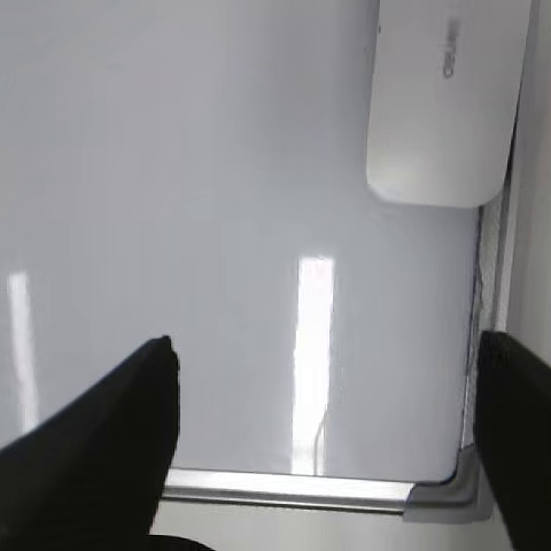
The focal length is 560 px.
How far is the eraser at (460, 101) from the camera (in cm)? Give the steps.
True size: about 6.1 cm
Opposite edges: (370, 93), (516, 106)
Size in the image = sqrt((516 - 370)^2 + (106 - 93)^2) = 147 px
Distance = focal length * true size / size in the image = 560 * 6.1 / 147 = 23.2 cm
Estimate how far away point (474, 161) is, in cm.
24.2
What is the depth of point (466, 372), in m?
0.29
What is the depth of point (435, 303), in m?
0.29
